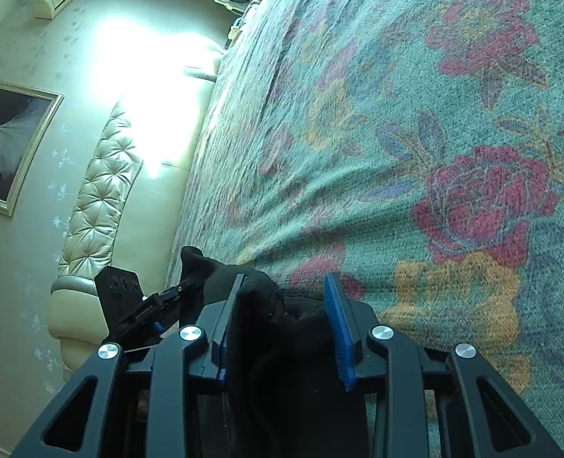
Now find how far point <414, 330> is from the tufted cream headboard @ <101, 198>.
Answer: 141.6 centimeters
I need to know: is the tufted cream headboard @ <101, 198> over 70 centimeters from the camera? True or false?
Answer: true
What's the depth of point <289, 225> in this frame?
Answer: 25.0 centimeters
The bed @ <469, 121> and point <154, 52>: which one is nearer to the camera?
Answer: the bed @ <469, 121>
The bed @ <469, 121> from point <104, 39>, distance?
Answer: 247.9 centimeters
